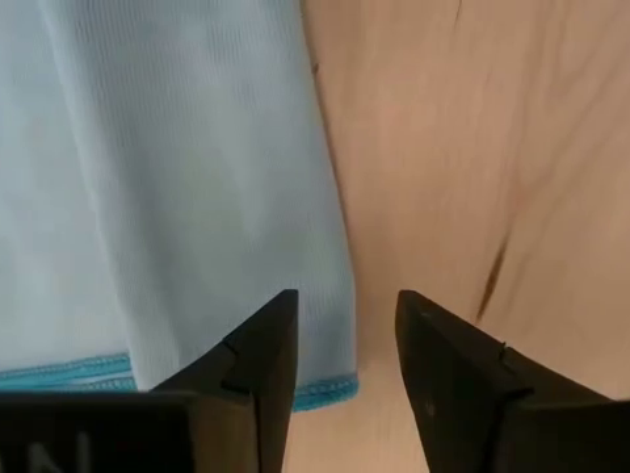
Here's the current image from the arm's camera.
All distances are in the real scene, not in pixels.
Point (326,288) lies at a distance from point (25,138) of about 12.3 cm.
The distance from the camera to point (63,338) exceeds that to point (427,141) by 3.2 cm.
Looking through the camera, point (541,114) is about 11.7 cm away.
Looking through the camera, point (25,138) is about 15.3 cm away.
